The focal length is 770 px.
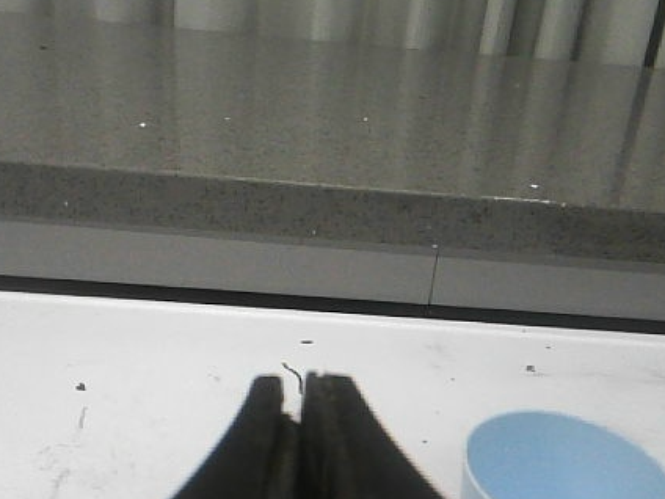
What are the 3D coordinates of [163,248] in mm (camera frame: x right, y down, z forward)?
(-118, -1, 535)

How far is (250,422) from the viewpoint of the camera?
0.334 ft

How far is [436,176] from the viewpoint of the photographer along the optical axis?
0.554 meters

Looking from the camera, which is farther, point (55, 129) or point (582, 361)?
point (55, 129)

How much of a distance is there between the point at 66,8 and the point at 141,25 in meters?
0.130

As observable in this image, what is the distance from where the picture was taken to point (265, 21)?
1126mm

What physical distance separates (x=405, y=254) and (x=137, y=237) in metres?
0.188

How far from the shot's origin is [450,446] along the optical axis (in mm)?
424

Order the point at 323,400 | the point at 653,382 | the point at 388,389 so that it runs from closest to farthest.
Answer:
1. the point at 323,400
2. the point at 388,389
3. the point at 653,382

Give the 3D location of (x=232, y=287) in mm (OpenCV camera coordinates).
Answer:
(-72, 28, 551)

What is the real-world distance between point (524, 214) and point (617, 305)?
0.349 ft

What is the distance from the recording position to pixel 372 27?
44.35 inches

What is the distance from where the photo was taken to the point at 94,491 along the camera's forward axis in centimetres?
36.5

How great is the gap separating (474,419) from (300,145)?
257 mm

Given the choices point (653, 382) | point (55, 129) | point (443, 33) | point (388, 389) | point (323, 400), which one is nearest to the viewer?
point (323, 400)

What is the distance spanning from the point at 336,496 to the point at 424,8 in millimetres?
1069

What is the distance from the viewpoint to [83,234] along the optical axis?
528mm

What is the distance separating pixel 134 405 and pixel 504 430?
214 millimetres

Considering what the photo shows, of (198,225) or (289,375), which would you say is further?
(198,225)

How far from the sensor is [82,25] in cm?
102.1

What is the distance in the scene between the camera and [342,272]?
547 mm

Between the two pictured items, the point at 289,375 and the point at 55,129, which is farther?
the point at 55,129

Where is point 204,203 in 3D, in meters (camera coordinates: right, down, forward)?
(-0.087, -0.031, 0.518)
